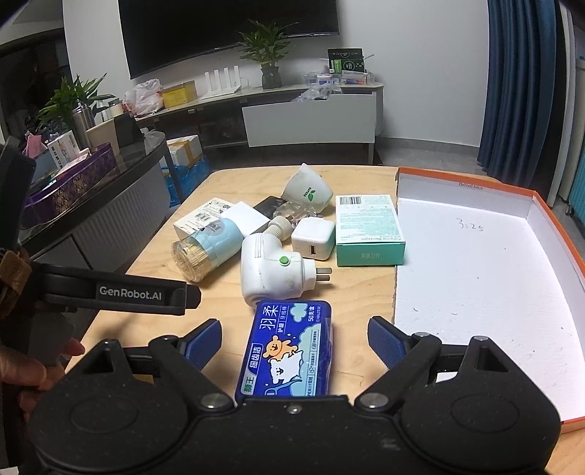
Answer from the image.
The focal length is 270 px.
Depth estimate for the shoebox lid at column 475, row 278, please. Close to 0.237 meters.
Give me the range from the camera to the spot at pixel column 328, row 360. The spot at pixel column 328, row 360 sits about 0.169 meters away.
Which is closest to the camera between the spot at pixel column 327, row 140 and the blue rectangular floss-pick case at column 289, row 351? The blue rectangular floss-pick case at column 289, row 351, it seems.
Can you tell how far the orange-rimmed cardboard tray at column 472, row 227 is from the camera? The camera is 0.298 meters from the orange-rimmed cardboard tray at column 472, row 227.
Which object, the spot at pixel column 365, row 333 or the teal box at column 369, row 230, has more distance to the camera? That would be the teal box at column 369, row 230.
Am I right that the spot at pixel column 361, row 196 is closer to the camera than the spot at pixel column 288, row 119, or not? Yep.
